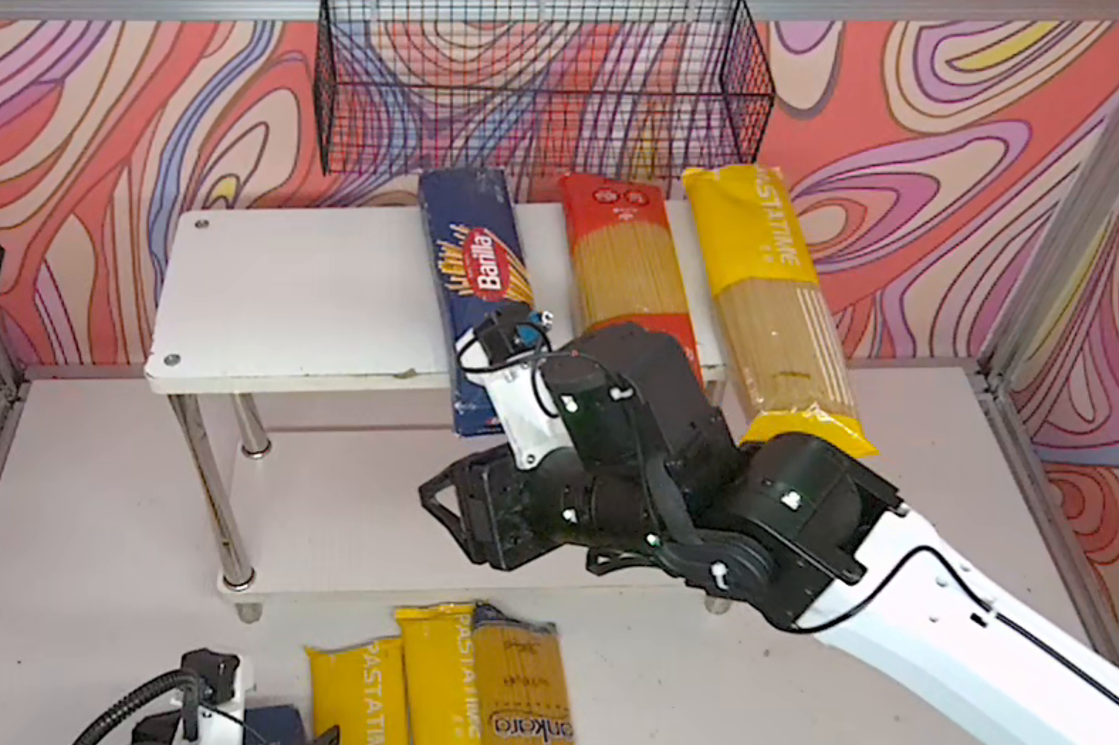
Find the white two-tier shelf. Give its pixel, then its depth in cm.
(256, 307), 78.8 cm
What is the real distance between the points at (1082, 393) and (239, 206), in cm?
93.6
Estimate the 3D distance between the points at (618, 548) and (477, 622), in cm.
43.7
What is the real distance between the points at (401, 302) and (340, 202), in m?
0.377
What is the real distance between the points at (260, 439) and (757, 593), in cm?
68.0
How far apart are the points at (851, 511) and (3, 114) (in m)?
0.905
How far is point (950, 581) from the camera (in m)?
0.457
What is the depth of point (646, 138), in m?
1.060
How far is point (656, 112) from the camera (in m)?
1.047
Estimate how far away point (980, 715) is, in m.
0.464
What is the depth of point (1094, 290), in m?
1.114
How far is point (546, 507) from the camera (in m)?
0.594
